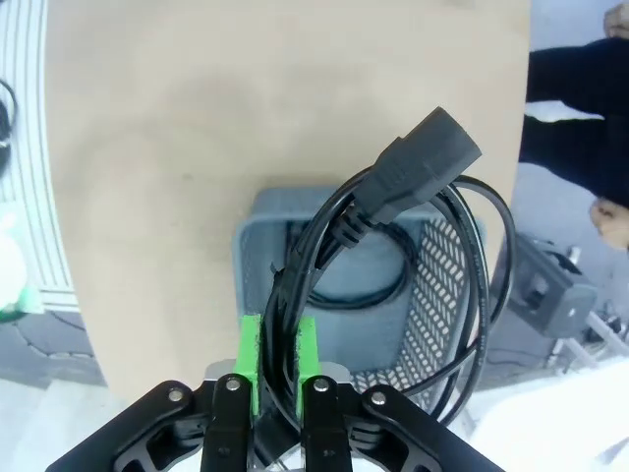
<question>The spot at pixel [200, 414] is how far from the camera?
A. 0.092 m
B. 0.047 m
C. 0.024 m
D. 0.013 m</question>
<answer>A</answer>
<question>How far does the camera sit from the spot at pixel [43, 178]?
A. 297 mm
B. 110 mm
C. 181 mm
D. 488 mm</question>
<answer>D</answer>
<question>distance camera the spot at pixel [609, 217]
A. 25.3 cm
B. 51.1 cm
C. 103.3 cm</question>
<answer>B</answer>
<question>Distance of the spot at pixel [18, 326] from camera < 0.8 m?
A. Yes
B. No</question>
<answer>B</answer>
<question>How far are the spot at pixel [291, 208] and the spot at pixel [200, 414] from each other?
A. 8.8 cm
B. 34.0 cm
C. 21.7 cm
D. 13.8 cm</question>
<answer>C</answer>
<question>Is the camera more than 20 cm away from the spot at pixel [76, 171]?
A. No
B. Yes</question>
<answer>B</answer>
